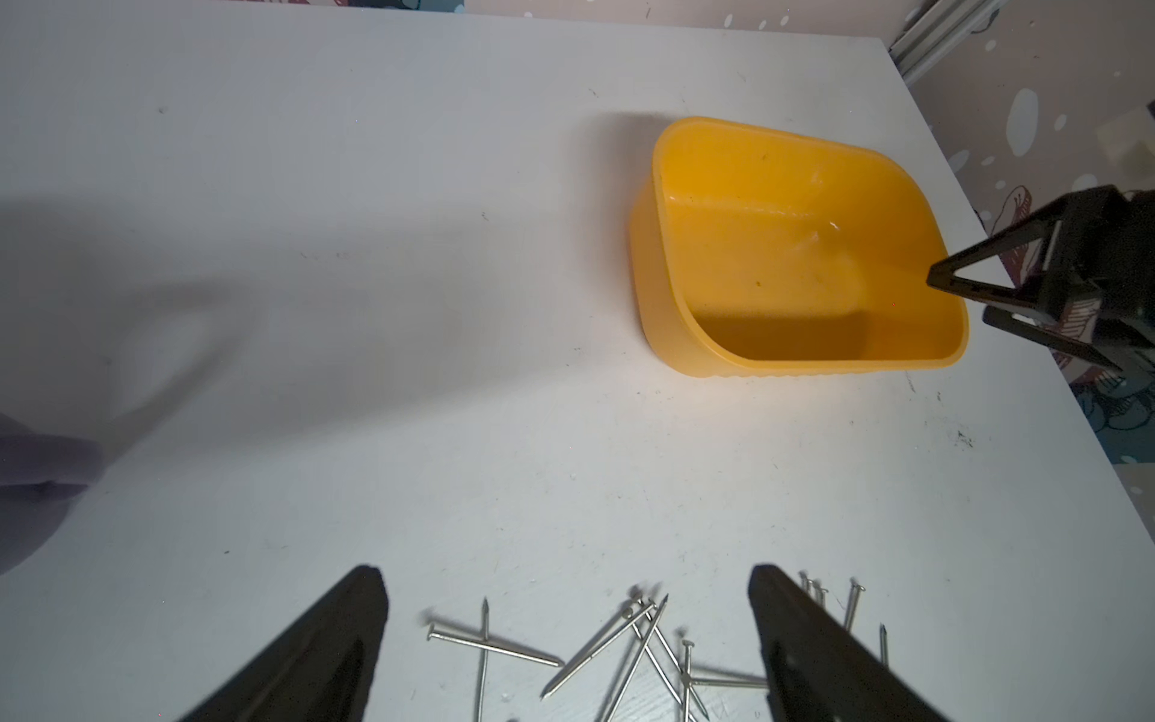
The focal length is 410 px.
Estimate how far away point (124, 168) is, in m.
0.22
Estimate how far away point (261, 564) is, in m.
0.19
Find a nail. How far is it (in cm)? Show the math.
Pixel: (435, 635)
Edges: (428, 631), (560, 660)
Apparent size = sqrt((560 - 428)**2 + (660 - 631)**2) = 135 px
Actual size ~ 7.1 cm
Depth = focal length * actual size / apparent size = 410 * 7.1 / 135 = 21.6 cm
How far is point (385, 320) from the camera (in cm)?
24.0
